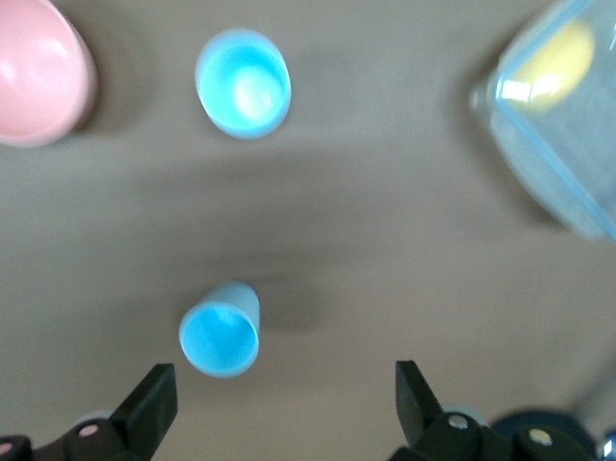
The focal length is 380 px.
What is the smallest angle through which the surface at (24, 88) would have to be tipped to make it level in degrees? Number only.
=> 15
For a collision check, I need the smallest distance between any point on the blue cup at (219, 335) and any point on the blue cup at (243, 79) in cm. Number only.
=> 15.8
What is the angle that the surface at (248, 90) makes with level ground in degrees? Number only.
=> 1
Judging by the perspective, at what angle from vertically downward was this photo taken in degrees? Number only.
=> 15
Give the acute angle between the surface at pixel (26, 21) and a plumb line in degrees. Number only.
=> 68
